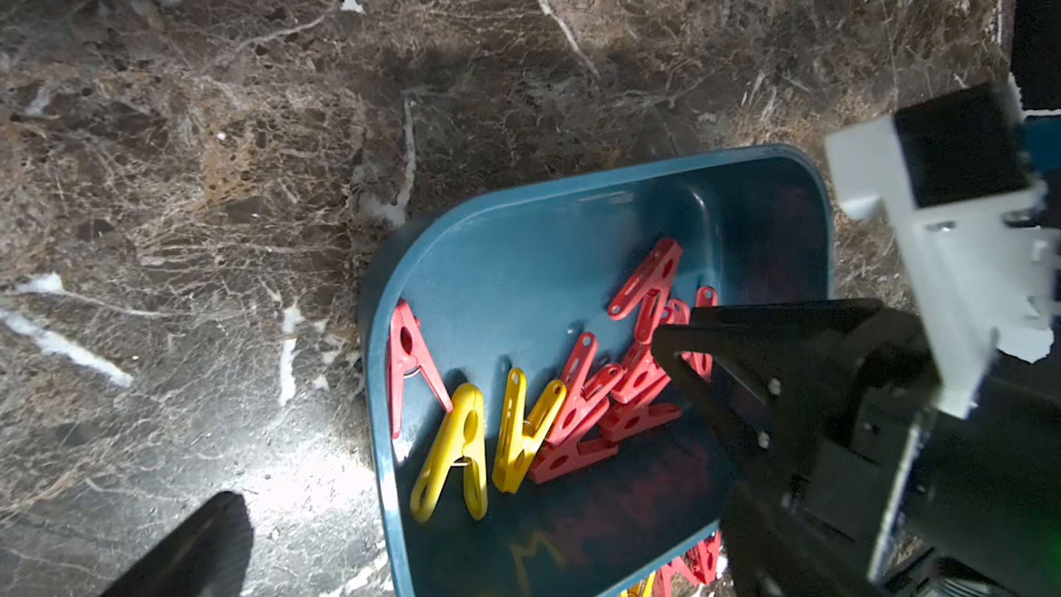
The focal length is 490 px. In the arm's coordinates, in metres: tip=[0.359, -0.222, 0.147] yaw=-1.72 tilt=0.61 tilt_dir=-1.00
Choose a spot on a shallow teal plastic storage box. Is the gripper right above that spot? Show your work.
Shallow teal plastic storage box: at (509, 270)
Going straight down, the gripper lands at: (387, 396)
Gap right in the picture ≈ 0.082 m
Gap up in the picture ≈ 0.021 m
Picture right, in the arm's axes = (cos(yaw), sin(yaw)) = (cos(-1.72), sin(-1.72)) = (-0.149, -0.989)
Picture up, in the arm's axes = (-sin(yaw), cos(yaw)) = (0.989, -0.149)
Move = gap right × picture right + gap up × picture up = 0.082 × (-0.149, -0.989) + 0.021 × (0.989, -0.149) = (0.009, -0.084) m
Target = tip + move = (0.359, -0.222) + (0.009, -0.084) = (0.368, -0.306) m
Distance to move = √(0.009² + (-0.084)²) = 0.084 m
Lined up (within 0.02 m)? 0.084 ≥ 0.02, so no
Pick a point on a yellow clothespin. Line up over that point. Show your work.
Yellow clothespin: at (461, 431)
Going straight down, the gripper lands at: (387, 396)
Gap right in the picture ≈ 0.050 m
Gap up in the picture ≈ -0.043 m
Picture right, in the arm's axes = (cos(yaw), sin(yaw)) = (cos(-1.72), sin(-1.72)) = (-0.149, -0.989)
Picture up, in the arm's axes = (-sin(yaw), cos(yaw)) = (0.989, -0.149)
Move = gap right × picture right + gap up × picture up = 0.050 × (-0.149, -0.989) + (-0.043) × (0.989, -0.149) = (-0.050, -0.043) m
Target = tip + move = (0.359, -0.222) + (-0.050, -0.043) = (0.309, -0.265) m
Distance to move = √((-0.050)² + (-0.043)²) = 0.066 m
Lined up before moving (within 0.02 m)? 0.066 ≥ 0.02, so no
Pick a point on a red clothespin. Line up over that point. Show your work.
Red clothespin: at (407, 355)
Going straight down, the gripper lands at: (387, 396)
Gap right in the picture ≈ 0.025 m
Gap up in the picture ≈ -0.007 m, ignoring height (the point only appears above the landing spot because of the viewpoint)
Picture right, in the arm's axes = (cos(yaw), sin(yaw)) = (cos(-1.72), sin(-1.72)) = (-0.149, -0.989)
Picture up, in the arm's axes = (-sin(yaw), cos(yaw)) = (0.989, -0.149)
Move = gap right × picture right + gap up × picture up = 0.025 × (-0.149, -0.989) + (-0.007) × (0.989, -0.149) = (-0.011, -0.024) m
Target = tip + move = (0.359, -0.222) + (-0.011, -0.024) = (0.348, -0.246) m
Distance to move = √((-0.011)² + (-0.024)²) = 0.026 m
Lined up before moving (within 0.02 m)? 0.026 ≥ 0.02, so no
